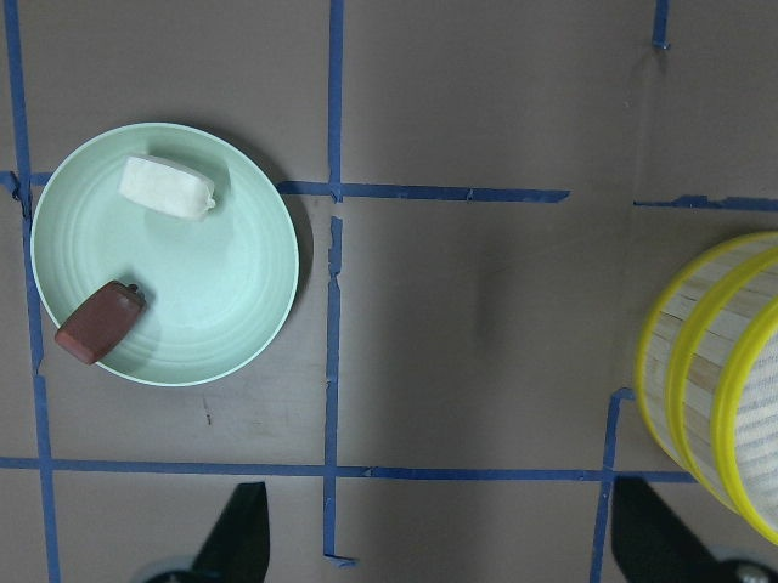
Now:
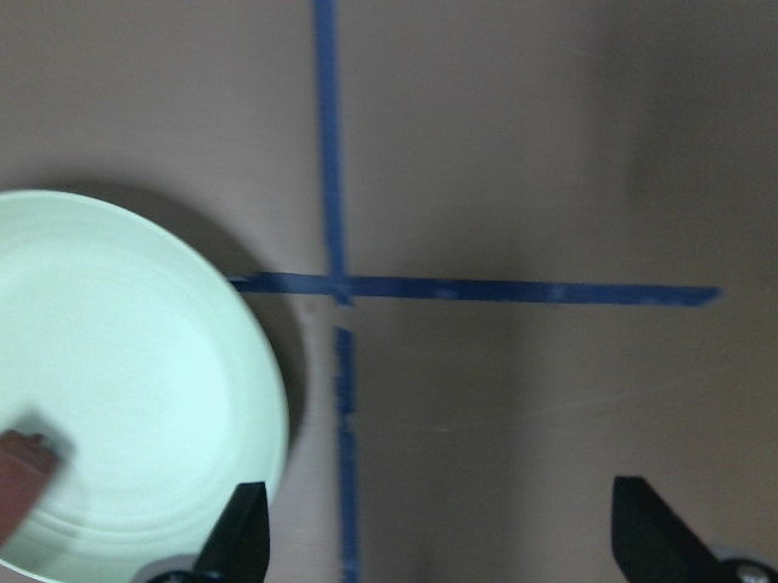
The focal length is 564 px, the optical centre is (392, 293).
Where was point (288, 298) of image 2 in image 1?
[303, 197]
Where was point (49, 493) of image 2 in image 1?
[135, 327]
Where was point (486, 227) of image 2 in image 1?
[426, 152]
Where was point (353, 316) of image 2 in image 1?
[343, 209]
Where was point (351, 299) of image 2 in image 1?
[343, 198]
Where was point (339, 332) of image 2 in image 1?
[334, 219]
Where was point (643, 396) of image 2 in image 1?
[524, 263]
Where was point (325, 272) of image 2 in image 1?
[326, 181]
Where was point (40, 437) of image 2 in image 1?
[136, 287]
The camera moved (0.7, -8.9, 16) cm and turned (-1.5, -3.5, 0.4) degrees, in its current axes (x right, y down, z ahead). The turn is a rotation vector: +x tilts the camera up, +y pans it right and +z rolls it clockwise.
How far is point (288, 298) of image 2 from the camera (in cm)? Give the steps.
Same point in image 1: (303, 197)
Lens distortion: small
Corrected for the turn = (303, 197) rotated by (1.5, 3.5, -0.4) degrees = (337, 183)
Disparity in y = 183 − 298 = -115 px
Pixels from centre = 183 − 293 = -110 px
Depth = (focal length × move down − pixels from centre × move ahead) / disparity = (564 × (-8.9) − (-110) × 16) / (-115) = (-5019.6 − (-1760)) / (-115) = -3259.6 / (-115) = 28.3 cm
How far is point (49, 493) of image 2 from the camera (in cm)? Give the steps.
Same point in image 1: (135, 327)
Lens distortion: small
Corrected for the turn = (135, 327) rotated by (1.5, 3.5, -0.4) degrees = (176, 313)
Disparity in y = 313 − 493 = -180 px
Pixels from centre = 313 − 293 = 20 px
Depth = (focal length × move down − pixels from centre × move ahead) / disparity = (564 × (-8.9) − 20 × 16) / (-180) = (-5019.6 − 320) / (-180) = -5339.6 / (-180) = 29.7 cm
